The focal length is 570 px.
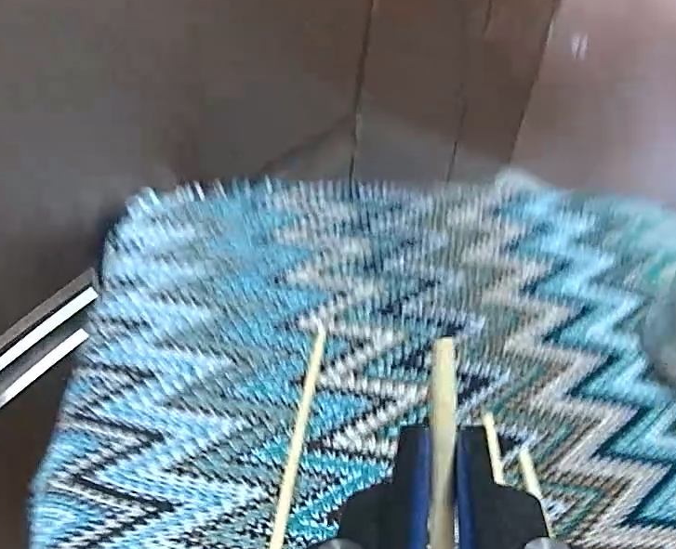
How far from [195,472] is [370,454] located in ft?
0.29

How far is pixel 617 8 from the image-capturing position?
2.809 feet

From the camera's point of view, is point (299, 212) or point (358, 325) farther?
point (299, 212)

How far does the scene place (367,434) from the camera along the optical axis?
0.28 meters

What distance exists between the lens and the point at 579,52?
951 mm

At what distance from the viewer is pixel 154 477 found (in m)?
0.26

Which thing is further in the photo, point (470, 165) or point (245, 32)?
point (470, 165)

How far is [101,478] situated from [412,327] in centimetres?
19.5

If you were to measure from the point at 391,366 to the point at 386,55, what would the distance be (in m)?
0.40

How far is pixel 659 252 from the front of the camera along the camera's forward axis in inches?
15.81

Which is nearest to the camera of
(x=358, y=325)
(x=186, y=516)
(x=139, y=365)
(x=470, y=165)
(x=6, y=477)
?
(x=186, y=516)

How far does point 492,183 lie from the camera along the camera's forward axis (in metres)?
1.17

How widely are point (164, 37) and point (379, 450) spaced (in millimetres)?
288

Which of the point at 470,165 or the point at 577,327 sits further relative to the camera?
the point at 470,165

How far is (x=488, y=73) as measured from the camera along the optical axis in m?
0.84

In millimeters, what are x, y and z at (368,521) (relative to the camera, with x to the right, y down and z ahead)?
(4, 43, 94)

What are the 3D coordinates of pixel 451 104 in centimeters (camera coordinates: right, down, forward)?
(15.8, -24.7, 78.6)

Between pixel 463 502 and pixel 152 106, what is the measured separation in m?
0.35

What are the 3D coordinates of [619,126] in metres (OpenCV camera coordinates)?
(0.533, -0.293, 0.977)

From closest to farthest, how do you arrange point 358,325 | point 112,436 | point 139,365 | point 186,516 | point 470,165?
point 186,516 < point 112,436 < point 139,365 < point 358,325 < point 470,165

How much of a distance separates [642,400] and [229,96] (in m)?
0.37

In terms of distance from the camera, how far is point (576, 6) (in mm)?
905

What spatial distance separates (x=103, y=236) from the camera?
1.282 feet
